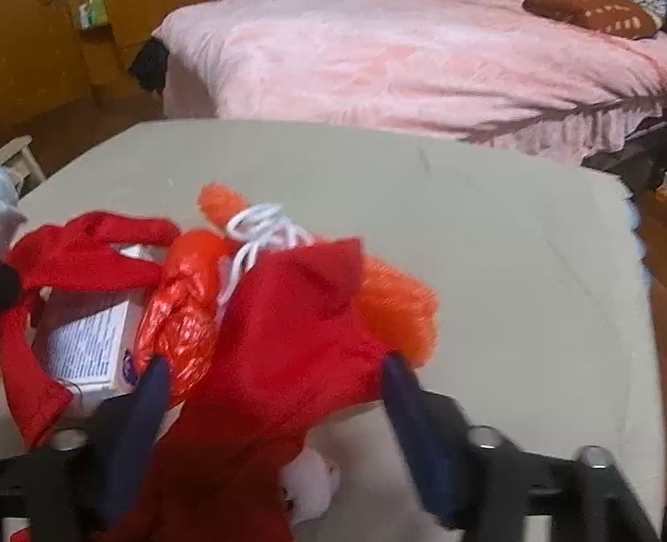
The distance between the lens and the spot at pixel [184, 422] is 11.7 centimetres.
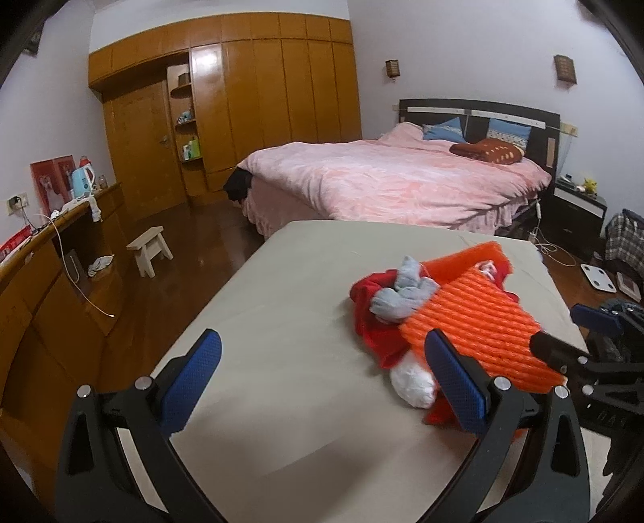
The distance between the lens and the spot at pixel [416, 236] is 47.1 centimetres.
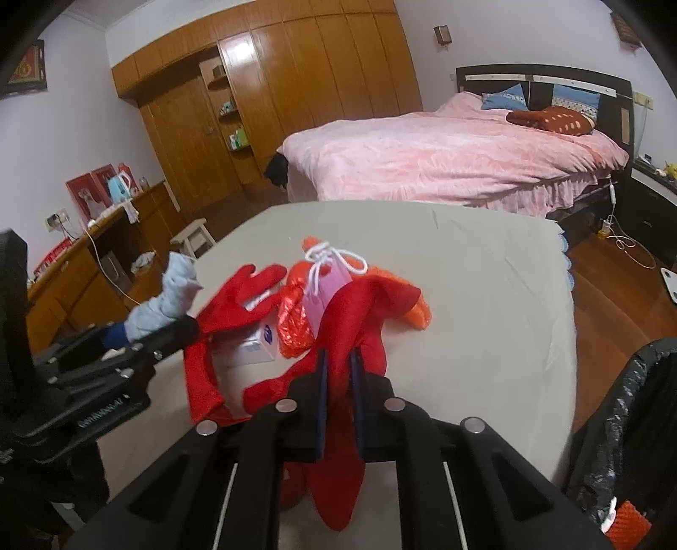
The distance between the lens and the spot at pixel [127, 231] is 126.4 centimetres.
